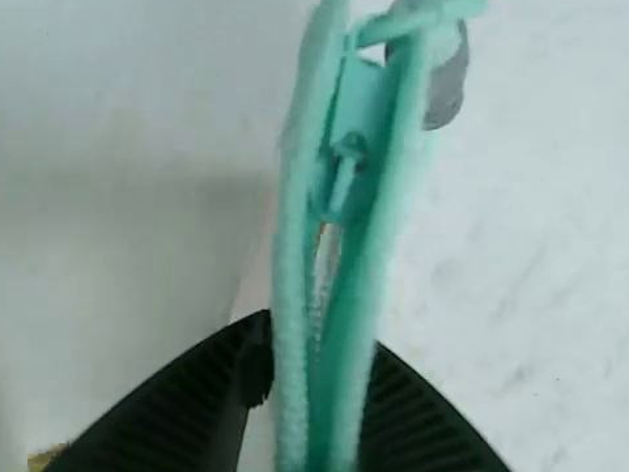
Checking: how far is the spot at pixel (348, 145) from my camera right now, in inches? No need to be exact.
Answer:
4 inches.
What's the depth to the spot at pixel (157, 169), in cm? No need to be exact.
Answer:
27 centimetres.
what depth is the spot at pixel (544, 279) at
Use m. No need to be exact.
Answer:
0.27 metres.
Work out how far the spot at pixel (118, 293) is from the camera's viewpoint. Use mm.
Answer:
272 millimetres.
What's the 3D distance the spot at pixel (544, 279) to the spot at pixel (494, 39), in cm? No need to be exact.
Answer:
11 centimetres.
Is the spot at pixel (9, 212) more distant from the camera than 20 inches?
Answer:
No.
